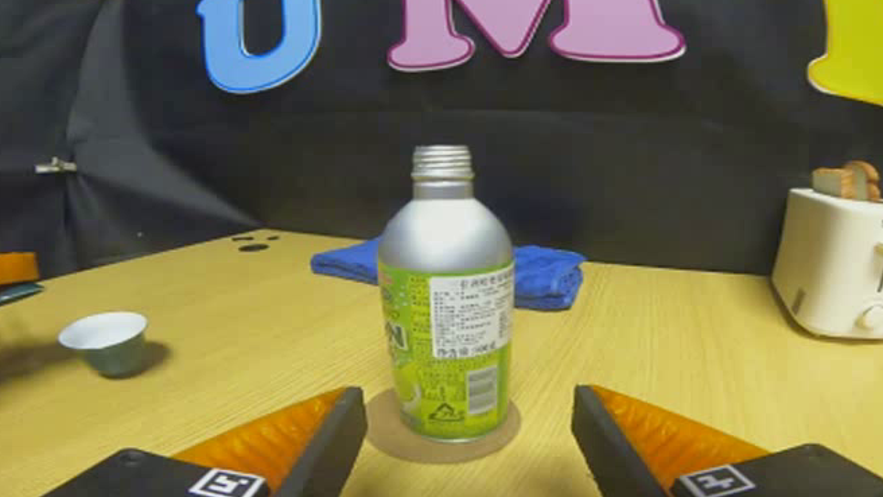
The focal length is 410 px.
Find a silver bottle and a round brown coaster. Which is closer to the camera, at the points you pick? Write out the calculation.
Silver bottle: pixel (443, 239), depth ≈ 17.9 cm
Round brown coaster: pixel (389, 437), depth ≈ 20.8 cm
Depths: 17.9 < 20.8
Answer: silver bottle
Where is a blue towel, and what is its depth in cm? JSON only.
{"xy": [545, 268], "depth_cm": 43.6}
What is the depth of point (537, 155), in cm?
49.9
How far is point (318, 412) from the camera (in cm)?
12.3
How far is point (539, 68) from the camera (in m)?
0.44
